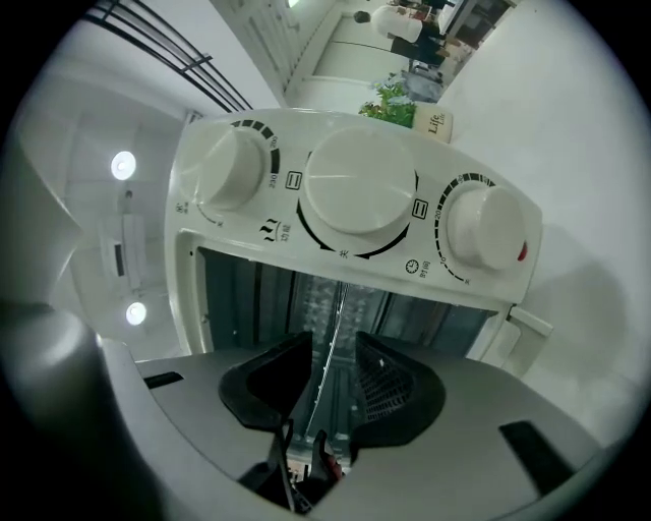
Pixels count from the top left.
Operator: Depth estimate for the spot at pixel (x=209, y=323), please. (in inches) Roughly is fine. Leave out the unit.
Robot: 4
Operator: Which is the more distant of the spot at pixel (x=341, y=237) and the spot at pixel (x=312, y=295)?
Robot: spot at pixel (x=312, y=295)
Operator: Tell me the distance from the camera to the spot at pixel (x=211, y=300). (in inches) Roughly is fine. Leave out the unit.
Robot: 4
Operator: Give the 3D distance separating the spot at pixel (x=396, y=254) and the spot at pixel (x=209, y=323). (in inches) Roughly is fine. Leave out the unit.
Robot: 5
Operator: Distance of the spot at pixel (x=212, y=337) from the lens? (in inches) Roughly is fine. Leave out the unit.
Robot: 4
